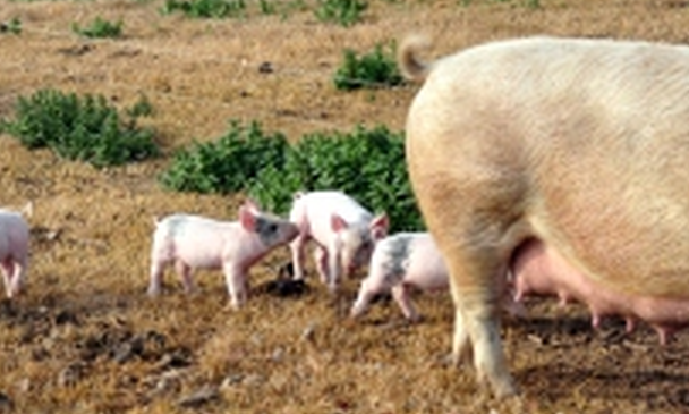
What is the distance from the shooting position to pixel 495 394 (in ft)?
23.3

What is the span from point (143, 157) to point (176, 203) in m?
1.43

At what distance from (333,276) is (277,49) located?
7612mm

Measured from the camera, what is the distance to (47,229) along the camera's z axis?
10110 millimetres

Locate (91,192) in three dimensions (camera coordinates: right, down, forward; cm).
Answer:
(-162, -9, 1094)

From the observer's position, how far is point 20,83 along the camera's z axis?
48.7 ft

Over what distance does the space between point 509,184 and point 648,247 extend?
2.19ft

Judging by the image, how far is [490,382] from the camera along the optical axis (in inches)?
281

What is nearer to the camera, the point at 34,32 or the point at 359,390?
the point at 359,390

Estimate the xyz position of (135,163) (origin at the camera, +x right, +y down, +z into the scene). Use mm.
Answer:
(-1429, -295, 11680)

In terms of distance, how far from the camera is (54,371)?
302 inches

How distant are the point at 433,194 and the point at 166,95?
7133 millimetres

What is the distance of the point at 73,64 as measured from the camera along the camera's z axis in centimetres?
1573

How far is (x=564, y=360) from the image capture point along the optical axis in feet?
25.0

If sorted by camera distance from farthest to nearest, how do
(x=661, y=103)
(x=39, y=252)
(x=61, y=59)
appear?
(x=61, y=59) > (x=39, y=252) > (x=661, y=103)

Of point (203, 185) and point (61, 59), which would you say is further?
point (61, 59)

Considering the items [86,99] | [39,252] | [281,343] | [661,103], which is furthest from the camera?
[86,99]

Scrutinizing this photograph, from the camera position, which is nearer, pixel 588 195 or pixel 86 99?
pixel 588 195

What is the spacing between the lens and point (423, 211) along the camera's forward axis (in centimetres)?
716

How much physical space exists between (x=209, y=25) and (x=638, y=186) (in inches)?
471

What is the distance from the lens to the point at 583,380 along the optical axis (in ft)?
24.0

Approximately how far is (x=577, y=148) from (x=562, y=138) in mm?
76

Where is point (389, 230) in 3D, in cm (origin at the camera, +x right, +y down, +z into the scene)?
(25, 13, 924)
